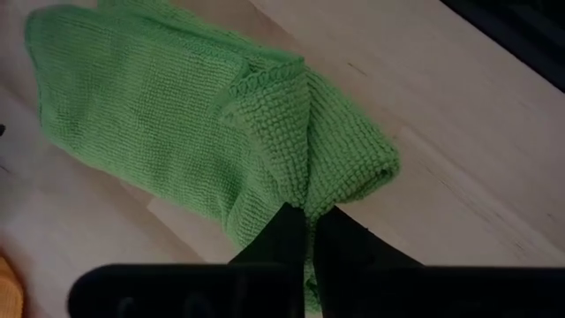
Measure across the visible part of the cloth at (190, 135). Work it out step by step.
Actual size ≈ 9.3 cm
Edge pixels: (159, 196), (242, 38)
Size in pixels = √((242 − 159)² + (196 − 38)²) = 178 px
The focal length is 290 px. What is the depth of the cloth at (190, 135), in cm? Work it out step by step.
Distance = focal length × actual size / size in pixels = 290 × 9.3 / 178 = 15.2 cm
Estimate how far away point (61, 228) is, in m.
0.20
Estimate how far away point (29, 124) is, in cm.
19.5
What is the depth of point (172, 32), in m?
0.14
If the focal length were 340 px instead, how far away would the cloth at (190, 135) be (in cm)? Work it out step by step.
Distance = focal length × actual size / size in pixels = 340 × 9.3 / 178 = 17.8 cm
